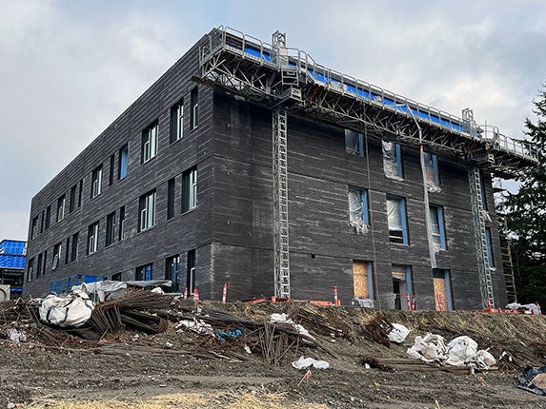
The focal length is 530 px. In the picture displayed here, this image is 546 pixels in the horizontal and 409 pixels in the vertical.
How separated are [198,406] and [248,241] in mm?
14926

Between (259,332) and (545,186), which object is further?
(545,186)

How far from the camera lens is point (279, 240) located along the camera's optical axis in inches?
826

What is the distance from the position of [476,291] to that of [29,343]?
2379cm

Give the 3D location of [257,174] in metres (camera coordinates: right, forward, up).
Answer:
(-0.65, 22.41, 1.27)

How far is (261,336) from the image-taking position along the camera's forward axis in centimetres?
1286

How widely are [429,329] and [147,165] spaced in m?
15.8

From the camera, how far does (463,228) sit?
96.2ft

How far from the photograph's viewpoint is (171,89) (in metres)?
25.5

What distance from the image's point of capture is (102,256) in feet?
98.5

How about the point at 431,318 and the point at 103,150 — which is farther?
the point at 103,150

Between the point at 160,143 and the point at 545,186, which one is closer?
the point at 160,143

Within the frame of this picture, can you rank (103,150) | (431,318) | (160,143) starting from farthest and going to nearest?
1. (103,150)
2. (160,143)
3. (431,318)

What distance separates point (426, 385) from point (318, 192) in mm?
13832

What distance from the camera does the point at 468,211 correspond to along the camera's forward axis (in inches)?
1178

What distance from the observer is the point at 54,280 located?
121ft

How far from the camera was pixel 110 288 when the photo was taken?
18.4 meters

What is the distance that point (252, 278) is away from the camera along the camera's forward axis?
2115 cm

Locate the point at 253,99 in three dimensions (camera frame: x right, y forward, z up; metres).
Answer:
(-0.81, 22.44, 4.47)

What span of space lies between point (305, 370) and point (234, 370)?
69.6 inches

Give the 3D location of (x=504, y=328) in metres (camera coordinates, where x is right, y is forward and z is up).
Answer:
(9.53, 21.77, -5.12)

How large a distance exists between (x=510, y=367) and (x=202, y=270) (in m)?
11.3

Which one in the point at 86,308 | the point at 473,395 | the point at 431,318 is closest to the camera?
the point at 473,395
